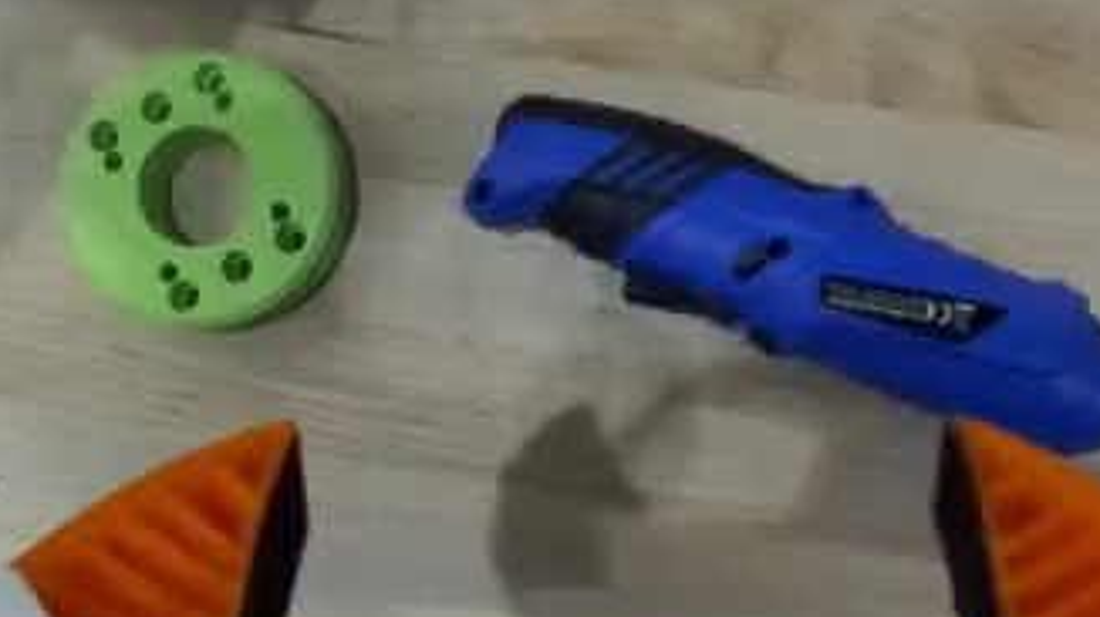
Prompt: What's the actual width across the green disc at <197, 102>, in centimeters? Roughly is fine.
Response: Maybe 9 centimeters.

